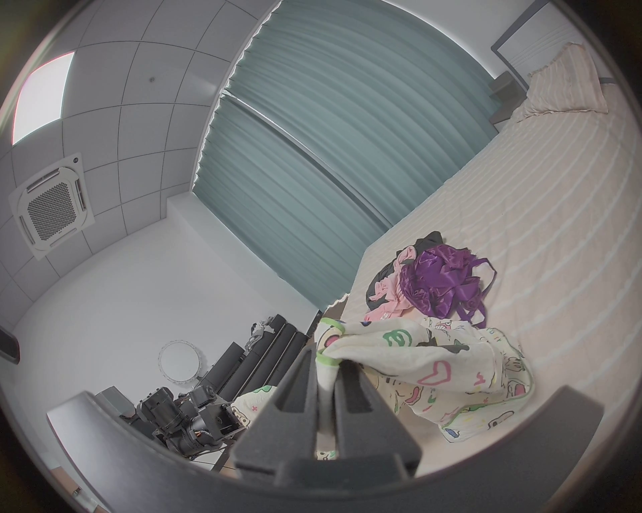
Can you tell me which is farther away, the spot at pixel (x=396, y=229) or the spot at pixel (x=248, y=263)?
the spot at pixel (x=248, y=263)
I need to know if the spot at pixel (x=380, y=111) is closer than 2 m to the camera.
yes
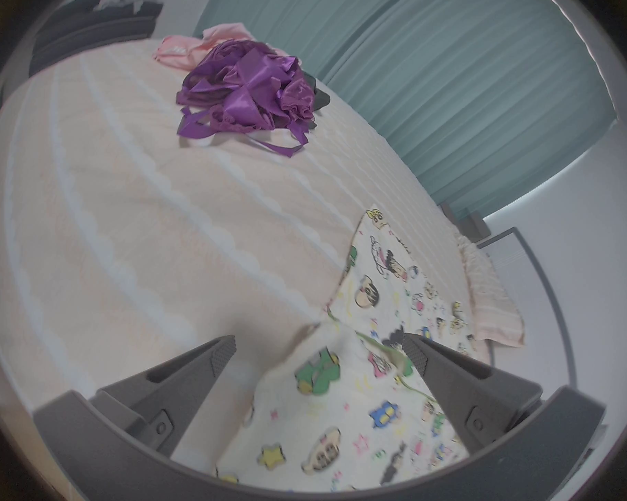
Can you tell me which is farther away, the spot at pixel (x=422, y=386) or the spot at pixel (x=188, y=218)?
the spot at pixel (x=422, y=386)
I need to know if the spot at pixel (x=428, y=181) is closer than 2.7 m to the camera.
yes
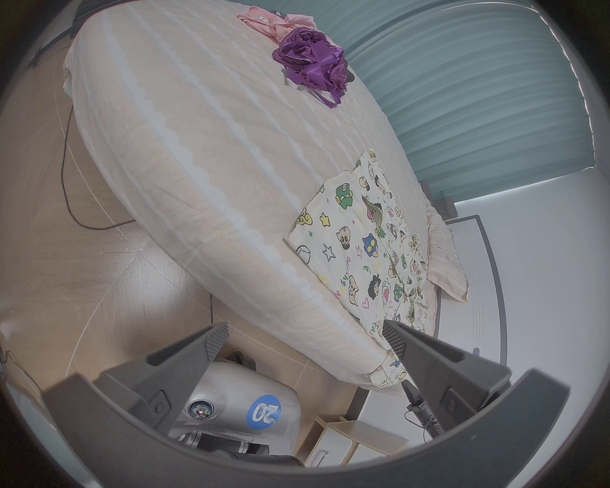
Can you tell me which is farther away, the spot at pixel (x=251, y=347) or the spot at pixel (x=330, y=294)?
the spot at pixel (x=251, y=347)
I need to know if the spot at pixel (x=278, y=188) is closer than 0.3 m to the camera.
yes
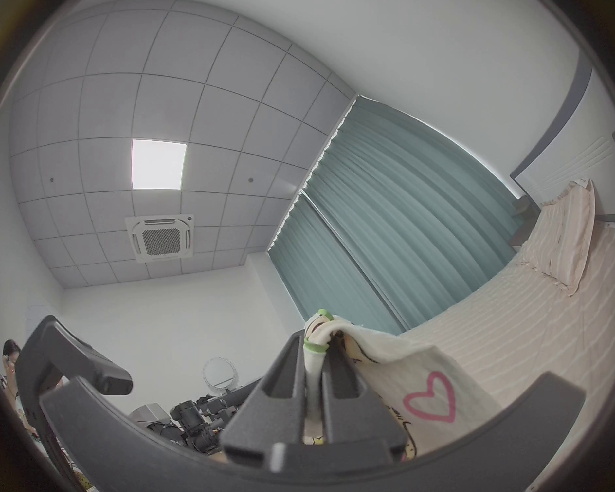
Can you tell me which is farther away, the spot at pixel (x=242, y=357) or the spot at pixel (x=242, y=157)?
the spot at pixel (x=242, y=357)
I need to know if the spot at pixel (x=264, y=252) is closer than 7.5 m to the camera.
yes
